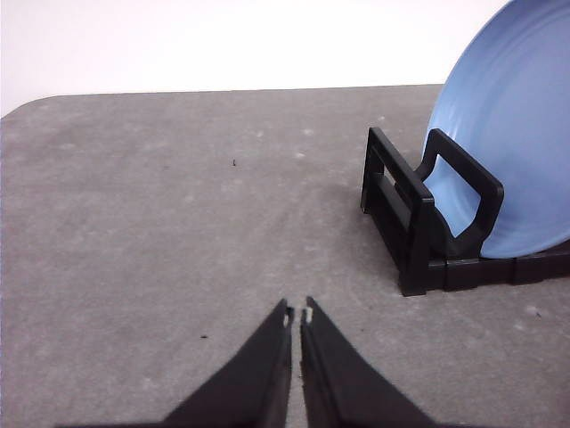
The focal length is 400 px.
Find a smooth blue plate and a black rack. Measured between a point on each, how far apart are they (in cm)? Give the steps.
Smooth blue plate: pixel (503, 102), depth ≈ 32.8 cm
Black rack: pixel (432, 259), depth ≈ 28.2 cm
Gap in the image plane ≈ 14.1 cm
Depth gap = 32.8 − 28.2 = 4.6 cm
Total distance = √(gap in the image plane² + depth gap²) = √(14.1² + 4.6²) = 14.8 cm
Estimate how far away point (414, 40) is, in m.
0.68
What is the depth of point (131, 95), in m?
0.68
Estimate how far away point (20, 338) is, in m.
0.26
